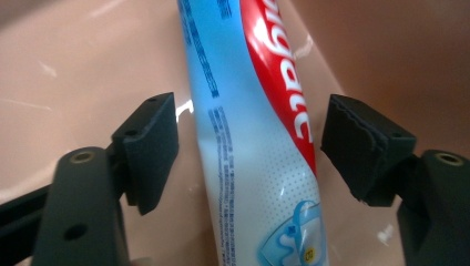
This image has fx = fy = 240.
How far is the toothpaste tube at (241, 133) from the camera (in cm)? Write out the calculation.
Actual span ≈ 4.6 cm
Opposite edges: (199, 140), (308, 124)
Apparent span = √((308 − 199)² + (140 − 124)²) = 110 px
Distance from the camera = focal length × actual span / apparent span = 240 × 4.6 / 110 = 10.0 cm
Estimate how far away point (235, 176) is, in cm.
10.1
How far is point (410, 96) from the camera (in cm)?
13.0
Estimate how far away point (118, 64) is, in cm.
14.7
